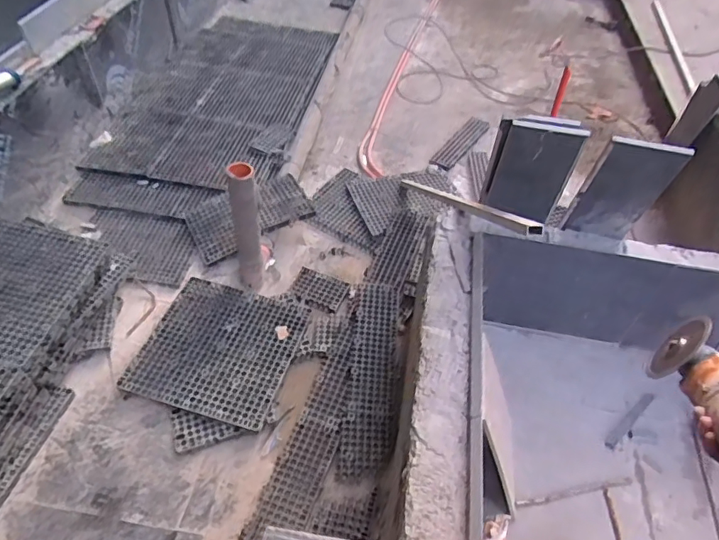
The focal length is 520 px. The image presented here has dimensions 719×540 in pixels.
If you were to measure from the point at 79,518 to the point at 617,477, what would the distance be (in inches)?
57.40

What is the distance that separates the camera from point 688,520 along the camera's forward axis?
130.4 centimetres

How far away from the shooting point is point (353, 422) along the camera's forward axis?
1.61 m

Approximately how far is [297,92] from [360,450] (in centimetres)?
190.8

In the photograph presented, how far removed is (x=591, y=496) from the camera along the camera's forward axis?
53.14 inches

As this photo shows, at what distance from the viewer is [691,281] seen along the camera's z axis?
1368mm

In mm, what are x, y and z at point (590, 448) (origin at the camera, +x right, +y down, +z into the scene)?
(640, 495, 1443)

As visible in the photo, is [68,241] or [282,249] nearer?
[68,241]

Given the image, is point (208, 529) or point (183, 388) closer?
point (208, 529)

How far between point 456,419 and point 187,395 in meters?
0.92

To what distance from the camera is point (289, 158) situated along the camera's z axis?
237.2 cm

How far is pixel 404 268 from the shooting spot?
1.99 metres

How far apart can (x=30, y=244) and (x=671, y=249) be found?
1.94 metres

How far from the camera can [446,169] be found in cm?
244.1

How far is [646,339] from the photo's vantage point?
1592 mm

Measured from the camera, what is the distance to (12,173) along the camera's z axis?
6.297 feet

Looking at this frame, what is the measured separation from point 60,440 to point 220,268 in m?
0.79

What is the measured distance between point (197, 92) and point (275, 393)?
176.1cm

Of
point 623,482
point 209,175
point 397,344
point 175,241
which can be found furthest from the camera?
point 209,175

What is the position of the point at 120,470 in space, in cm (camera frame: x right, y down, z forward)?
(-69.4, 58.2, 150.8)

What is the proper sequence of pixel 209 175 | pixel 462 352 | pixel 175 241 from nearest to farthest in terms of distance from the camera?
pixel 462 352 → pixel 175 241 → pixel 209 175

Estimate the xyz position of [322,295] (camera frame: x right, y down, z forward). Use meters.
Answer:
(-0.140, 0.095, 1.969)
